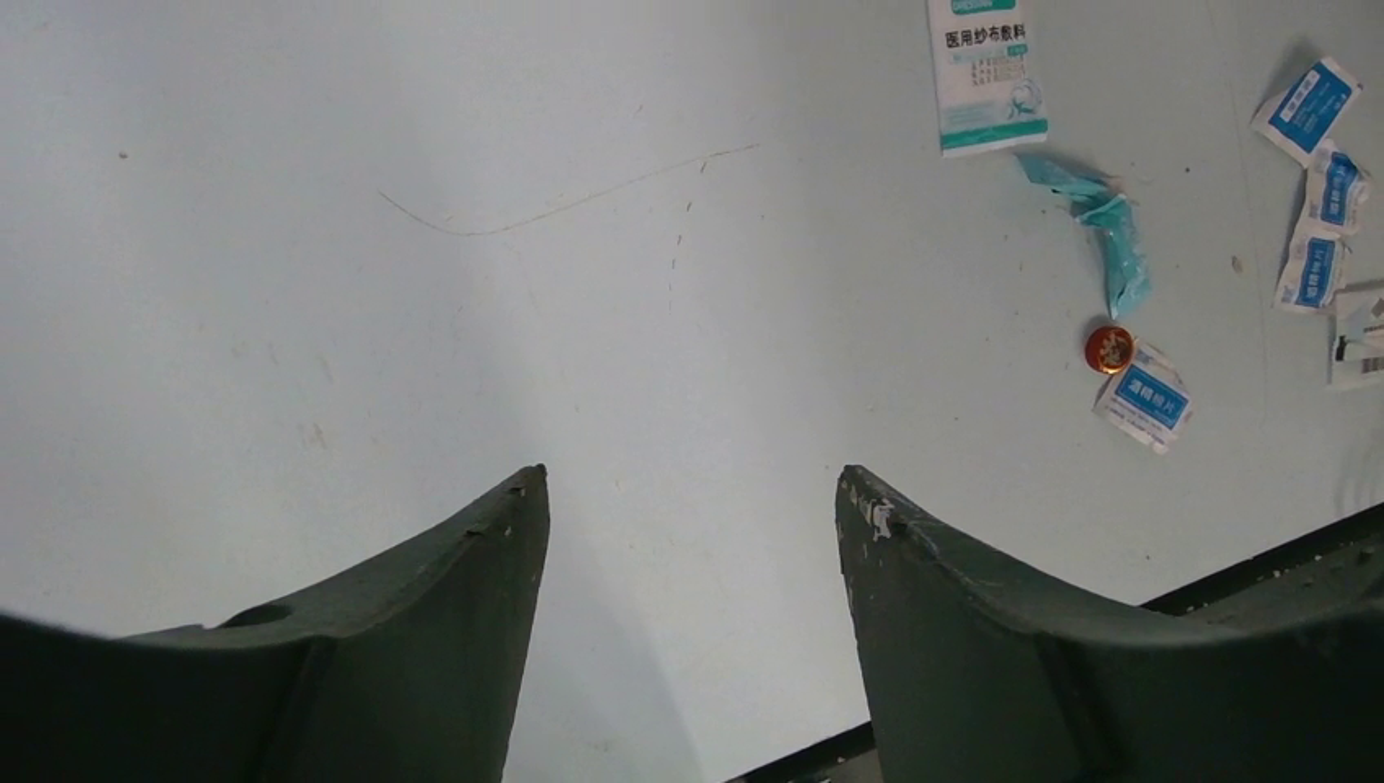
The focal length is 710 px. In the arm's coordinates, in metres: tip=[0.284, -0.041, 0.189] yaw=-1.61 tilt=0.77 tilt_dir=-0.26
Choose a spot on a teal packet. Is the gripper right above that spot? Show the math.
Teal packet: pixel (1102, 211)
Spot straight below the gripper: (610, 385)
Error right in the picture ≈ 0.257 m
Error up in the picture ≈ 0.086 m
Picture right, in the arm's axes = (cos(yaw), sin(yaw)) = (cos(-1.61), sin(-1.61)) = (-0.039, -0.999)
Picture up, in the arm's axes = (-sin(yaw), cos(yaw)) = (0.999, -0.039)
Move = error right · picture right + error up · picture up = 0.257 · (-0.039, -0.999) + 0.086 · (0.999, -0.039) = (0.076, -0.260) m
Target = tip + move = (0.284, -0.041) + (0.076, -0.260) = (0.360, -0.301) m
Distance to move = √(0.076² + (-0.260)²) = 0.271 m
Lined up (within 0.02 m)? 0.271 ≥ 0.02, so no
